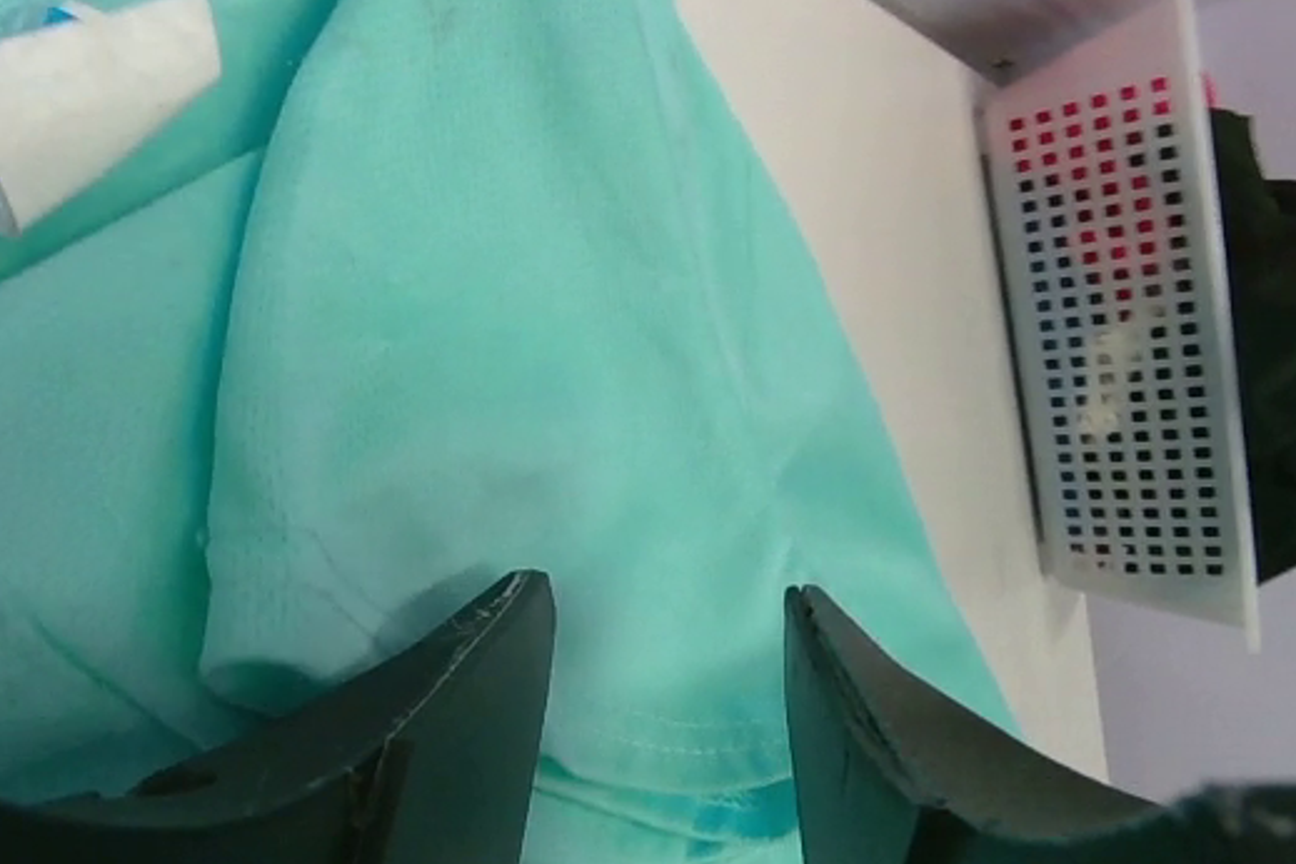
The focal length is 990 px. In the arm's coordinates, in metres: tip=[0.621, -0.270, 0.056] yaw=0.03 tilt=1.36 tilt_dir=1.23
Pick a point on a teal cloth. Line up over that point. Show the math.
Teal cloth: pixel (388, 350)
Going straight down, the gripper lands at: (519, 611)
Offset right in the image ≈ -0.035 m
Offset up in the image ≈ 0.033 m
Image right, in the arm's axes = (cos(yaw), sin(yaw)) = (cos(0.03), sin(0.03)) = (1.000, 0.030)
Image up, in the arm's axes = (-sin(yaw), cos(yaw)) = (-0.030, 1.000)
Move = offset right * image right + offset up * image up = -0.035 * (1.000, 0.030) + 0.033 * (-0.030, 1.000) = (-0.036, 0.032) m
Target = tip + move = (0.621, -0.270) + (-0.036, 0.032) = (0.585, -0.238) m
Distance to move = sqrt((-0.036)^2 + 0.032^2) = 0.048 m
Lined up to begin with (within 0.02 m)? 0.048 >= 0.02, so no
